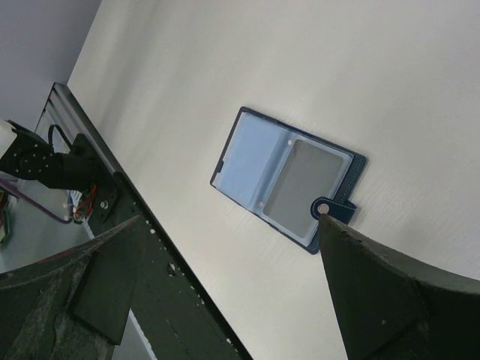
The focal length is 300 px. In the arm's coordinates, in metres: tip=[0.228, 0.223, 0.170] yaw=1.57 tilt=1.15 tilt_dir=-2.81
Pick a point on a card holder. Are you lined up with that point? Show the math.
Card holder: pixel (275, 169)
Spot straight below the gripper: (331, 227)
Gap right in the image ≈ -0.053 m
Gap up in the image ≈ 0.061 m
Image right, in the arm's axes = (cos(yaw), sin(yaw)) = (cos(1.57), sin(1.57)) = (0.001, 1.000)
Image up, in the arm's axes = (-sin(yaw), cos(yaw)) = (-1.000, 0.001)
Move = gap right × image right + gap up × image up = -0.053 × (0.001, 1.000) + 0.061 × (-1.000, 0.001) = (-0.061, -0.053) m
New position = tip + move = (0.228, 0.223) + (-0.061, -0.053) = (0.167, 0.170) m
Length of the move = √((-0.061)² + (-0.053)²) = 0.081 m
Lined up (within 0.02 m)? 0.081 ≥ 0.02, so no
